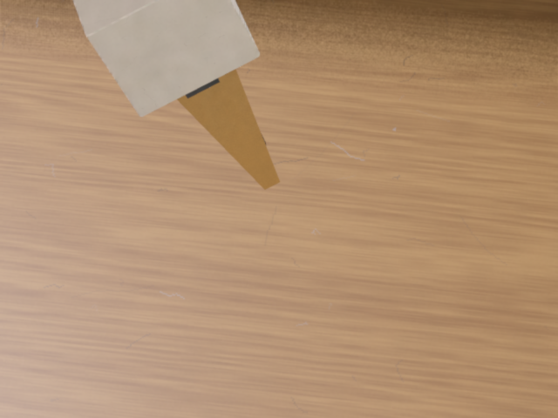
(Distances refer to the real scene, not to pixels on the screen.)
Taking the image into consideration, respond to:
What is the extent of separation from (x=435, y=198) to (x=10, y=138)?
0.216 metres

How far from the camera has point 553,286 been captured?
836 mm

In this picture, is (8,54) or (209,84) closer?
(209,84)

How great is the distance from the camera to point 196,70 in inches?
22.57

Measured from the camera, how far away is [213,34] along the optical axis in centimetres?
56.4

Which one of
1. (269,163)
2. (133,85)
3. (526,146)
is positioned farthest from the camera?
(526,146)

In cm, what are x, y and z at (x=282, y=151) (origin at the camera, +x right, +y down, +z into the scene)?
(0.2, -2.9, 88.7)

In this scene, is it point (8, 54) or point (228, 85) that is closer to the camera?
point (228, 85)

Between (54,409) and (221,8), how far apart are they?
288mm

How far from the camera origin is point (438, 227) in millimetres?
857

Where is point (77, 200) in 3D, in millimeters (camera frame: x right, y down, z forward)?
(-99, -4, 865)

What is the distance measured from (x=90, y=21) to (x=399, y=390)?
0.997ft

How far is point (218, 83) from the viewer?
612 millimetres

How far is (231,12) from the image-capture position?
0.560m

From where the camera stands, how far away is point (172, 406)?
78.9 centimetres

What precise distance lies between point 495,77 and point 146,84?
1.266 feet

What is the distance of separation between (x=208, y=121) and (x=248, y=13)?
0.330 metres

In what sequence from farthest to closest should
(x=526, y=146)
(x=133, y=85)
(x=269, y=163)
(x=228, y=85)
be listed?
(x=526, y=146)
(x=269, y=163)
(x=228, y=85)
(x=133, y=85)

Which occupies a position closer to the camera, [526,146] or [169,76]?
[169,76]

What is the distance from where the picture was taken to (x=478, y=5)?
3.138 ft

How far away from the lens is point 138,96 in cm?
57.3

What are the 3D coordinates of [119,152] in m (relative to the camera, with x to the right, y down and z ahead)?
(-0.080, -0.028, 0.885)

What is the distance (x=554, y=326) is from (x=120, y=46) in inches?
13.23
